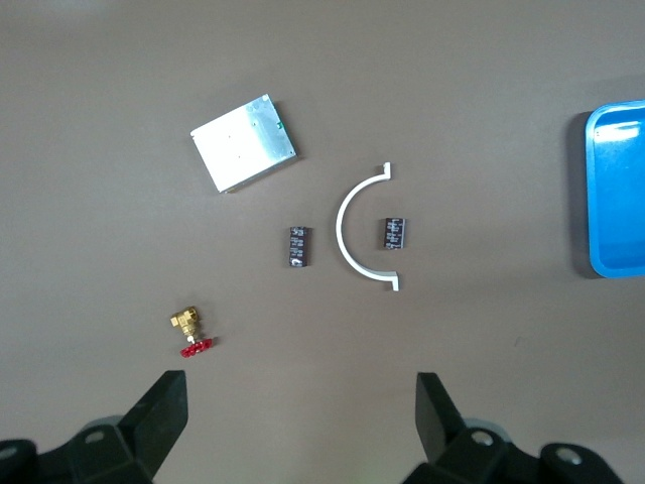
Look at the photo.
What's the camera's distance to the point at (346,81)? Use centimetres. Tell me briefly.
The distance between the lens and the point at (346,81) is 60.6 cm.
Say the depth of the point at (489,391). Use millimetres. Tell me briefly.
The point at (489,391) sits 656 mm from the camera.
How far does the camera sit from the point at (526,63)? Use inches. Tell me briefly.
The distance between the lens and the point at (526,63) is 23.6 in.
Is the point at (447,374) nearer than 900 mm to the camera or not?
Yes
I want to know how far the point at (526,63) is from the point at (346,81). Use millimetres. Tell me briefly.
Taking depth into account, the point at (526,63) and the point at (346,81) are 280 mm apart.
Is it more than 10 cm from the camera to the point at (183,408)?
Yes
